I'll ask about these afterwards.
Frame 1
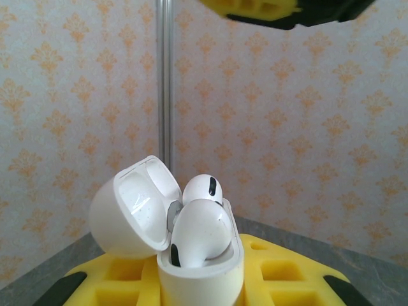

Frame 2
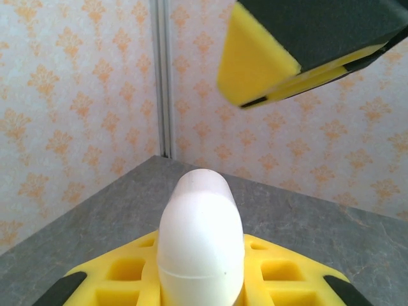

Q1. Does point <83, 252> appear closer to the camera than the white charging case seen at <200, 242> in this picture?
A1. no

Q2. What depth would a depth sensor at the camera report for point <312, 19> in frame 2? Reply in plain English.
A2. The picture puts point <312, 19> in frame 2 at a depth of 3.3 inches.

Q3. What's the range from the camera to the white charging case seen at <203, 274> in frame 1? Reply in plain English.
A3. The estimated depth of the white charging case seen at <203, 274> in frame 1 from the camera is 2.1 inches.

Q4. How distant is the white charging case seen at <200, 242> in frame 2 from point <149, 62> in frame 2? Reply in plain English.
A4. The vector from point <149, 62> in frame 2 to the white charging case seen at <200, 242> in frame 2 has a length of 28.3 inches.

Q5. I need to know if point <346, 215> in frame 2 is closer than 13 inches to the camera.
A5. no

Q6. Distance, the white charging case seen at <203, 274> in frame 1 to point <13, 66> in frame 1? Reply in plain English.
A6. The distance separating the white charging case seen at <203, 274> in frame 1 and point <13, 66> in frame 1 is roughly 20.0 inches.

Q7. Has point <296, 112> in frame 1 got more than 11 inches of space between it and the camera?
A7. yes

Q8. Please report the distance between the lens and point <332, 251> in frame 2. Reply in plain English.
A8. The estimated depth of point <332, 251> in frame 2 from the camera is 18.4 inches.

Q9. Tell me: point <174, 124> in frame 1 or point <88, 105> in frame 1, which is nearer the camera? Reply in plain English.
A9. In the depth comparison of point <174, 124> in frame 1 and point <88, 105> in frame 1, the closer one is point <88, 105> in frame 1.

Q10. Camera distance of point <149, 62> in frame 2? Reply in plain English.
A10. The range from the camera to point <149, 62> in frame 2 is 27.6 inches.

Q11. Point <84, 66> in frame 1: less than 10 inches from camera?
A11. no

